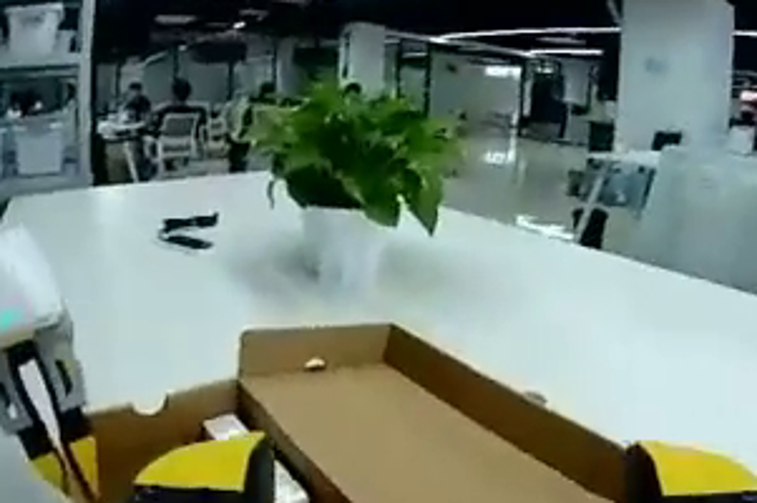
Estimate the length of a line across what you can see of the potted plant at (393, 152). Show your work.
True size ~ 26.8 cm
Edge pixels: (301, 205), (445, 123)
Size in pixels = sqrt((445 - 301)**2 + (205 - 123)**2) = 166 px
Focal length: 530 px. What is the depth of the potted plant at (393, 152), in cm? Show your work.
Depth = focal length * true size / size in pixels = 530 * 26.8 / 166 = 85.6 cm
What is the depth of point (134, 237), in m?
1.06
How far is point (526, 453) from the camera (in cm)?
35.5
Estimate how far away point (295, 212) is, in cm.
135.2
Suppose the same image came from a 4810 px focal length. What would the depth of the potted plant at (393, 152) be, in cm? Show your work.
Depth = focal length * true size / size in pixels = 4810 * 26.8 / 166 = 776.6 cm
